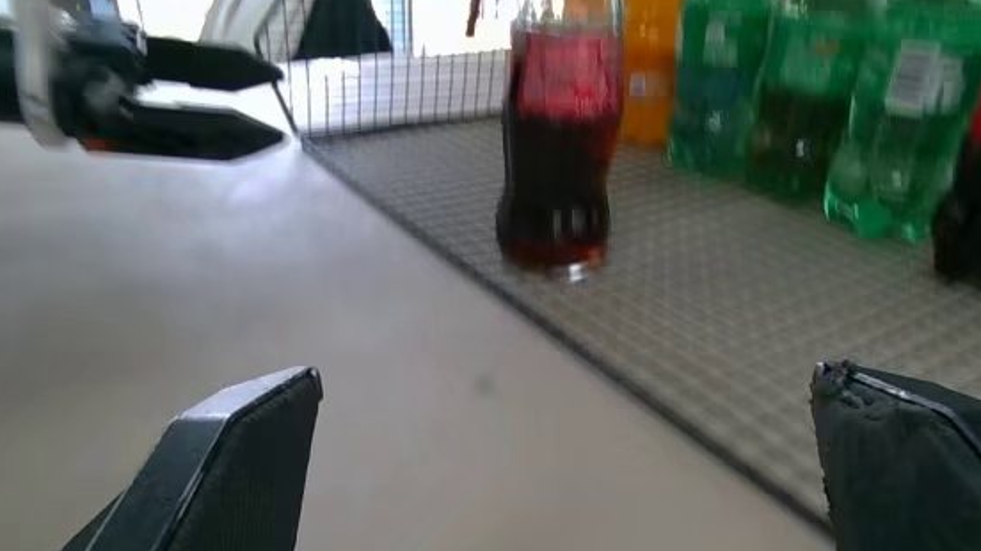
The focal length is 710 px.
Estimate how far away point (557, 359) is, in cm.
26.9
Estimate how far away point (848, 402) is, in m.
0.09
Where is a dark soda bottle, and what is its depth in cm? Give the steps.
Position in the image: (564, 93)
Endpoints: (510, 79), (621, 91)
Span in pixels = sqrt((621 - 510)**2 + (91 - 79)**2) = 112 px
True span ~ 5.0 cm
Distance from the camera = focal length * true span / span in pixels = 710 * 5.0 / 112 = 31.7 cm
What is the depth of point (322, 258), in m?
0.34
